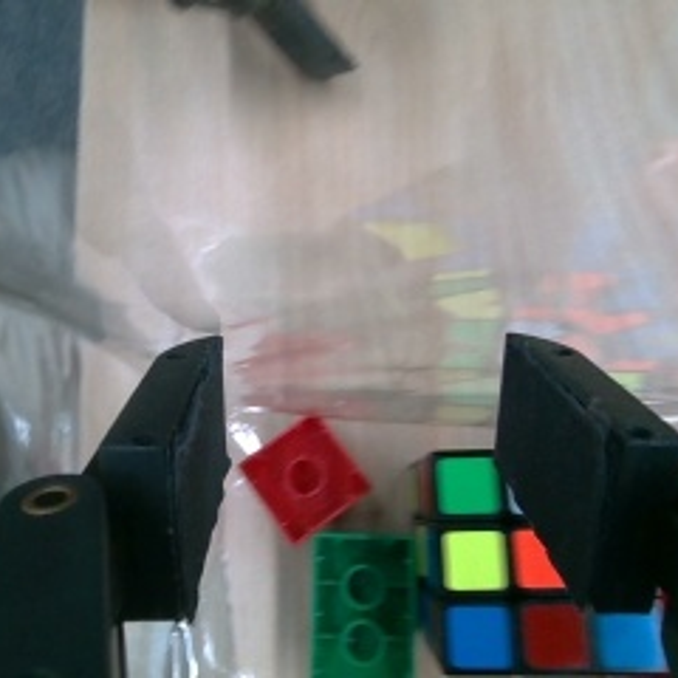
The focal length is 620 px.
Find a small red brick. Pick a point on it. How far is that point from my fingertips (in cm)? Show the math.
Where the fingertips would meet: pixel (360, 386), depth ≈ 11.2 cm
Small red brick: pixel (306, 478), depth ≈ 20.0 cm
Ahead = object depth - fingertip depth = 20.0 - 11.2 = 8.8 cm
Right of the fingertips ≈ -1.0 cm
Down from the fingertips ≈ 3.7 cm
Total distance = √(ahead² + right² + down²) = √(8.8² + (-1.0)² + 3.7²) = 9.6 cm
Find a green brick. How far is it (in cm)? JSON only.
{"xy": [363, 600], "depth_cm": 18.8}
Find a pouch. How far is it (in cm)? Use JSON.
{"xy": [634, 213], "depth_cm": 23.4}
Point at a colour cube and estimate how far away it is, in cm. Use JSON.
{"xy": [484, 580], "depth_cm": 15.5}
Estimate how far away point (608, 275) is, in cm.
22.9
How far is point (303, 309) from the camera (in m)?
0.233
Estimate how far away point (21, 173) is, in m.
0.257
